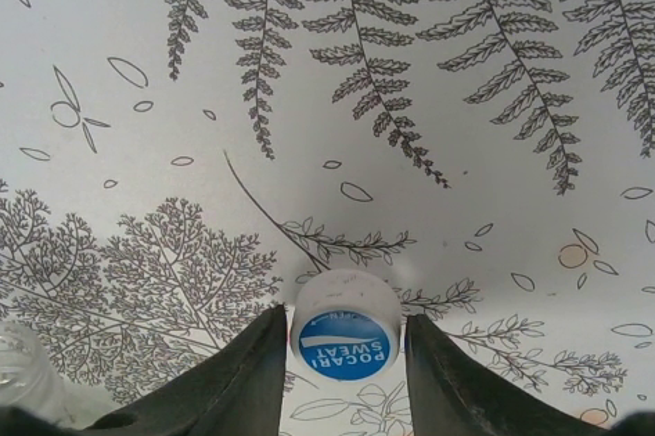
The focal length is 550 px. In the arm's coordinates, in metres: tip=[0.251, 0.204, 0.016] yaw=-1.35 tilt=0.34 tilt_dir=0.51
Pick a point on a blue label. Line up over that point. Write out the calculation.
Blue label: pixel (344, 345)
Going straight down, the gripper lands at: (345, 322)
Error right in the image ≈ 0.001 m
Error up in the image ≈ -0.002 m
Image right, in the arm's axes = (cos(yaw), sin(yaw)) = (cos(-1.35), sin(-1.35)) = (0.219, -0.976)
Image up, in the arm's axes = (-sin(yaw), cos(yaw)) = (0.976, 0.219)
Move = error right × image right + error up × image up = 0.001 × (0.219, -0.976) + (-0.002) × (0.976, 0.219) = (-0.002, -0.001) m
Goal = tip + move = (0.251, 0.204) + (-0.002, -0.001) = (0.249, 0.203) m
Length of the move = √((-0.002)² + (-0.001)²) = 0.002 m
Already lined up (within 0.02 m)? 0.002 < 0.02, so yes
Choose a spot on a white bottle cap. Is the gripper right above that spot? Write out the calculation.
White bottle cap: pixel (346, 316)
Going straight down, the gripper lands at: (345, 322)
Error right in the image ≈ 0.001 m
Error up in the image ≈ 0.008 m
Image right, in the arm's axes = (cos(yaw), sin(yaw)) = (cos(-1.35), sin(-1.35)) = (0.219, -0.976)
Image up, in the arm's axes = (-sin(yaw), cos(yaw)) = (0.976, 0.219)
Move = error right × image right + error up × image up = 0.001 × (0.219, -0.976) + 0.008 × (0.976, 0.219) = (0.008, 0.001) m
Goal = tip + move = (0.251, 0.204) + (0.008, 0.001) = (0.259, 0.205) m
Length of the move = √(0.008² + 0.001²) = 0.008 m
Lined up (within 0.02 m)? 0.008 < 0.02, so yes
